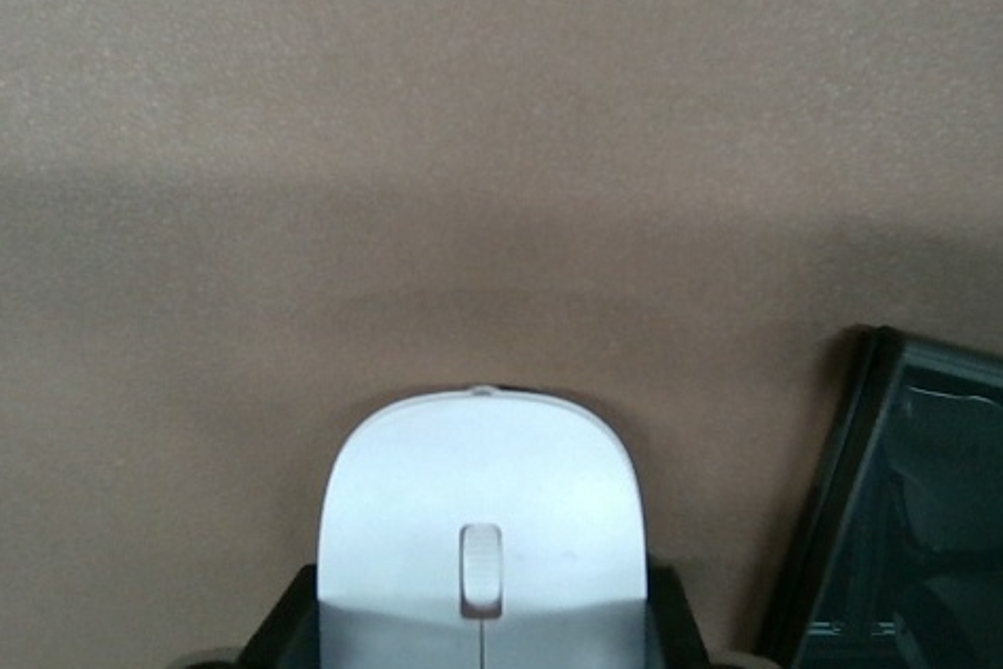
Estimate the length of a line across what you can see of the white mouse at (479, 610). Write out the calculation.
Physical size ≈ 5.5 cm
Opposite edges: (320, 610), (648, 610)
Apparent size = 648 - 320 = 328 px
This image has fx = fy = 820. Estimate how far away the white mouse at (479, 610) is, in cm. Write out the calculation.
Distance = focal length × physical size / apparent size = 820 × 5.5 / 328 = 13.8 cm
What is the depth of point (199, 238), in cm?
14.2
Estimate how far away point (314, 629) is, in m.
0.14
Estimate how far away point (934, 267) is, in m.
0.14
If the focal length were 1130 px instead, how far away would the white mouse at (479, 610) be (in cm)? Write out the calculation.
Distance = focal length × physical size / apparent size = 1130 × 5.5 / 328 = 18.9 cm
